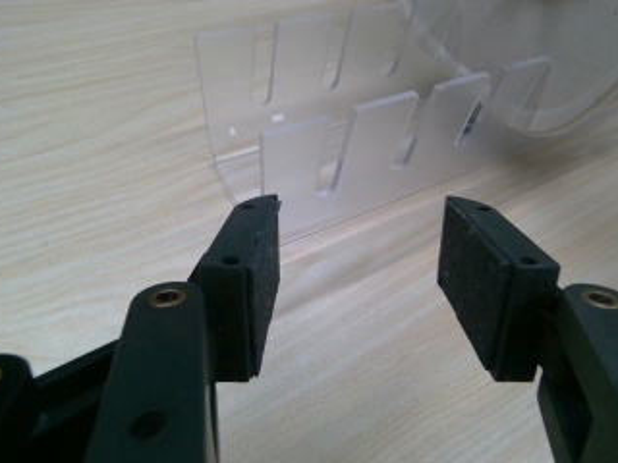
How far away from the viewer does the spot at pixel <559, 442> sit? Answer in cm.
6.5 centimeters

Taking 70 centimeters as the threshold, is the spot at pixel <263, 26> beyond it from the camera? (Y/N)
N

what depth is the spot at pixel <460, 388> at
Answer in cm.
15.7 centimeters

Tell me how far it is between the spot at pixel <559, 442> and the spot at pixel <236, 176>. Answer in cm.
17.8 centimeters

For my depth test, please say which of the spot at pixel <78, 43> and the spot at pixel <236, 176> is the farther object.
the spot at pixel <78, 43>

